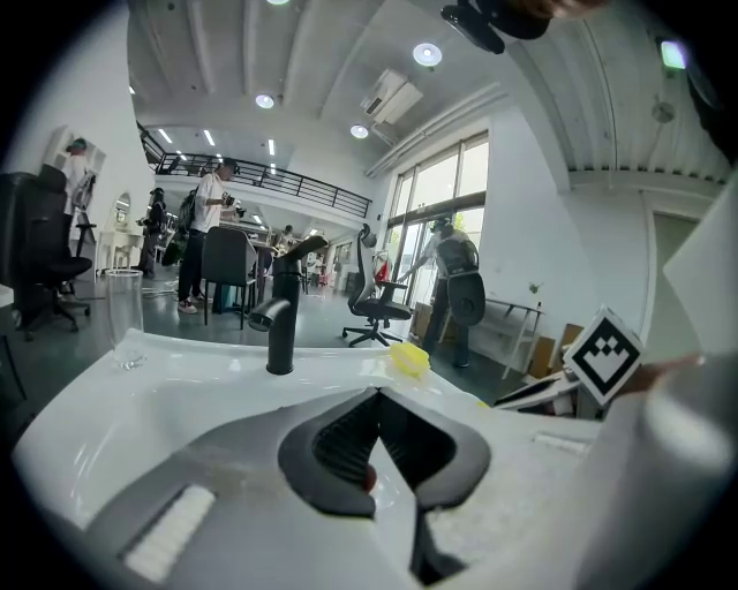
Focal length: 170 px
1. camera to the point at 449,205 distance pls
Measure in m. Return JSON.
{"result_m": 3.219}
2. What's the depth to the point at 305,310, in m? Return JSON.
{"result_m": 2.418}
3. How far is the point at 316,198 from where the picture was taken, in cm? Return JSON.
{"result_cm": 518.1}
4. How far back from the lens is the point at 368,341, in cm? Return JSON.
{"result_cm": 182.1}
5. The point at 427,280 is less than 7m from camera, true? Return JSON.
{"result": true}
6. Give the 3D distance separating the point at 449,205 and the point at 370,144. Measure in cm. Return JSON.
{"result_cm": 417.6}
